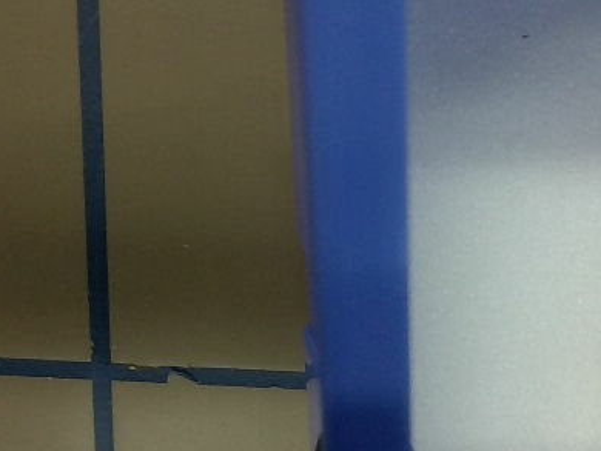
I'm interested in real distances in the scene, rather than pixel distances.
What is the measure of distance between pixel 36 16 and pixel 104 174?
79 mm

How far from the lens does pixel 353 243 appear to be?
0.338 feet

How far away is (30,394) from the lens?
37.8 cm

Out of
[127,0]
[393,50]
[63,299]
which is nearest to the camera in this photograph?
[393,50]

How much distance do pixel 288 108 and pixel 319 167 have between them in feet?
0.800

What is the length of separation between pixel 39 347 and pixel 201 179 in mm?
124

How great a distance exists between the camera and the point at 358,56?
95 mm

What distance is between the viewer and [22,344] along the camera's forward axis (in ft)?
1.217

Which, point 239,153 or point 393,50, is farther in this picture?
point 239,153

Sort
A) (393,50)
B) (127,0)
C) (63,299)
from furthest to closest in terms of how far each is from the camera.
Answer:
(63,299) > (127,0) > (393,50)

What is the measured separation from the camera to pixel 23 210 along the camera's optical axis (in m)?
0.353

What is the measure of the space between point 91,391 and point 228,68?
18.3cm

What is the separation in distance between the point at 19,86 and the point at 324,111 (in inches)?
11.11

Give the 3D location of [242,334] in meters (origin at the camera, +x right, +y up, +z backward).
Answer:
(-0.030, -0.056, -0.367)

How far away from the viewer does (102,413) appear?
38.0cm

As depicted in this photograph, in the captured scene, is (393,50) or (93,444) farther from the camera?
(93,444)

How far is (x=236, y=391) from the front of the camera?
1.232 feet

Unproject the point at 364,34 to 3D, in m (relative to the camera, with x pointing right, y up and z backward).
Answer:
(0.008, 0.025, -0.094)

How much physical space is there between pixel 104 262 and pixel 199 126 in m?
0.085

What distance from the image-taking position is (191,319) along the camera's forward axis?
0.366 m

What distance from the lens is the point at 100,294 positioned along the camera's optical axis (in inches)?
14.32

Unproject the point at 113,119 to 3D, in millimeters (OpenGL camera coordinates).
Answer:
(-89, 51, -342)

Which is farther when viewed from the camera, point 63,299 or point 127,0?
point 63,299
